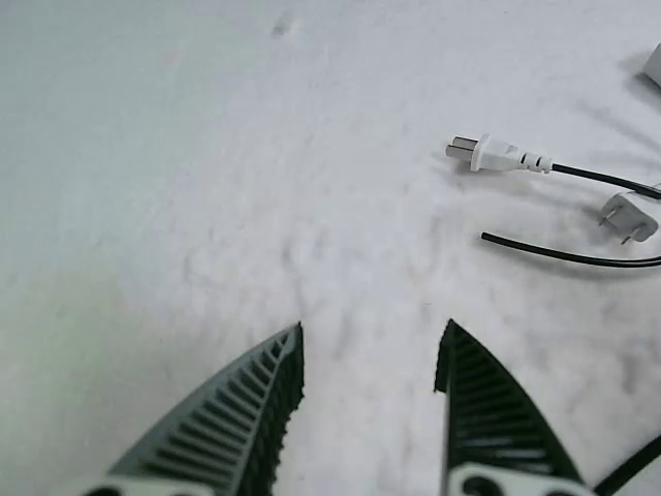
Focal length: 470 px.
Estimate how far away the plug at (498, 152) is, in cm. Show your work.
Actual size ≈ 4.3 cm
Edges: (446, 152), (533, 153)
Size in the image = √((533 - 446)² + (153 - 152)²) = 87 px
Depth = focal length × actual size / size in the image = 470 × 4.3 / 87 = 23.2 cm
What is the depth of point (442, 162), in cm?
25.7
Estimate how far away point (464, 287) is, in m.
0.217
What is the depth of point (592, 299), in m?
0.208
